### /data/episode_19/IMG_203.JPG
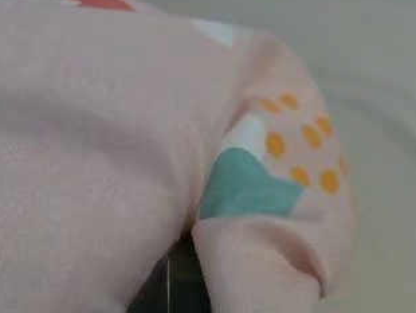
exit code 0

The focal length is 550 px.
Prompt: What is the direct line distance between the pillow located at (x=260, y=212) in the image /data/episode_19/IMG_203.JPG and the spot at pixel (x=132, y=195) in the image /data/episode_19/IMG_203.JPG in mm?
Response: roughly 23 mm

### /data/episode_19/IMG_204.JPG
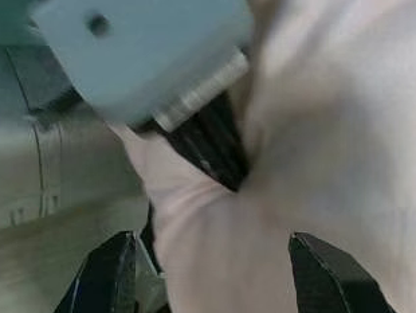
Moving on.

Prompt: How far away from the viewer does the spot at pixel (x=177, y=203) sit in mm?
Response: roughly 220 mm

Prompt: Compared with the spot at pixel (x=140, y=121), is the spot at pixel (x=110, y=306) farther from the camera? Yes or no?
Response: no

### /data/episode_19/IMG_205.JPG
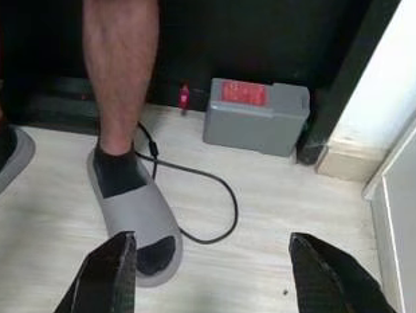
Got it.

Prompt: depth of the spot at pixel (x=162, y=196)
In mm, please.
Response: roughly 904 mm

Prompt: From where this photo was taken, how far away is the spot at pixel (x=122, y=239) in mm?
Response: roughly 104 mm

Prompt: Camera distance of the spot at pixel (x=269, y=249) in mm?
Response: roughly 922 mm

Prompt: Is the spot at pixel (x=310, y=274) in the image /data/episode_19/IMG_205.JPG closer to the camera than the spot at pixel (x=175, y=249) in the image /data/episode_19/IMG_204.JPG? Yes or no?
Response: yes

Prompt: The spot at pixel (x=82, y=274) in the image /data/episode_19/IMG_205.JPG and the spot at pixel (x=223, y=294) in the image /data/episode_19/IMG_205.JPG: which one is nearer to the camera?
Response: the spot at pixel (x=82, y=274) in the image /data/episode_19/IMG_205.JPG

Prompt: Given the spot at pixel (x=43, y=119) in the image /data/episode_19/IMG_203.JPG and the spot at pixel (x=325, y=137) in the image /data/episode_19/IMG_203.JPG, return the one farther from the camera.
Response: the spot at pixel (x=325, y=137) in the image /data/episode_19/IMG_203.JPG

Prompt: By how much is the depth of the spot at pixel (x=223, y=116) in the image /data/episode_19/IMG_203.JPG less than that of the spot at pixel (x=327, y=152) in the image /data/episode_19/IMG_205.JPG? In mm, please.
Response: 876 mm

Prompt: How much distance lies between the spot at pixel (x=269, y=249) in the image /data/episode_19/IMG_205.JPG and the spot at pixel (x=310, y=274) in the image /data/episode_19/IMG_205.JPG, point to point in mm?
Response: roughly 836 mm

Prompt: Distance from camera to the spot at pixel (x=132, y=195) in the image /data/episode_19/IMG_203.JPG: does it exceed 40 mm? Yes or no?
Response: yes

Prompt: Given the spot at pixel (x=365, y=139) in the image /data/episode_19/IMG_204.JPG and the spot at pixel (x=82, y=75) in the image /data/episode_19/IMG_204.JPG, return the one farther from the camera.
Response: the spot at pixel (x=365, y=139) in the image /data/episode_19/IMG_204.JPG

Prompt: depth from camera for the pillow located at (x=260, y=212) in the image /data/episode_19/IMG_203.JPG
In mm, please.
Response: roughly 96 mm

